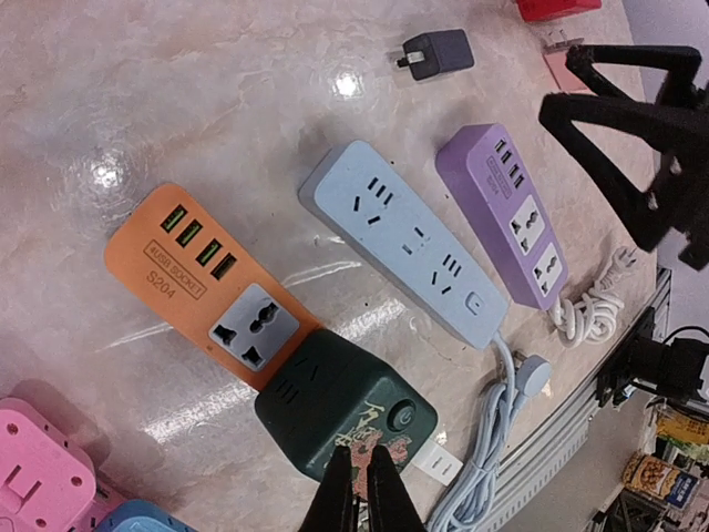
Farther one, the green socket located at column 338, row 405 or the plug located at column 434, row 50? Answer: The plug.
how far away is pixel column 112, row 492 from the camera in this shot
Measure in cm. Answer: 17.4 cm.
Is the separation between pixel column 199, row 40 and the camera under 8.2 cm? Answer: No.
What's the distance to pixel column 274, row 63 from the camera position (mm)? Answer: 193 mm.
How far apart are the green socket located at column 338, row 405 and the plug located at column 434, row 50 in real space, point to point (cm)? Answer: 20.1 cm.
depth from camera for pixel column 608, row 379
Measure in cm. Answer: 45.8 cm.
